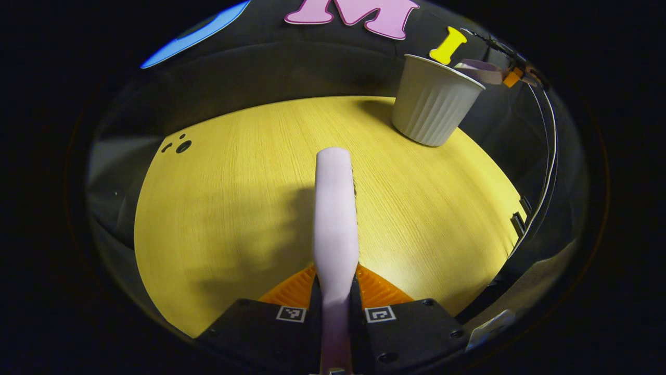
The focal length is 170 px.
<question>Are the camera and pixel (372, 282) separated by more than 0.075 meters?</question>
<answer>yes</answer>
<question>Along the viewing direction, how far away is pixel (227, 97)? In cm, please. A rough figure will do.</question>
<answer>about 30 centimeters</answer>
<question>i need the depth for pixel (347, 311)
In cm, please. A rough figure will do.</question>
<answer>about 9 centimeters</answer>
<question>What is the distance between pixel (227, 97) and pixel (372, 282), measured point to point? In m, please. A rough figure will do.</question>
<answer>about 0.51 meters</answer>
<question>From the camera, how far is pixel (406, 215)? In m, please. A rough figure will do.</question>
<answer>about 0.25 meters</answer>
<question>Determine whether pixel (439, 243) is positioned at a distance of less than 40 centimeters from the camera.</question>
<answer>yes</answer>
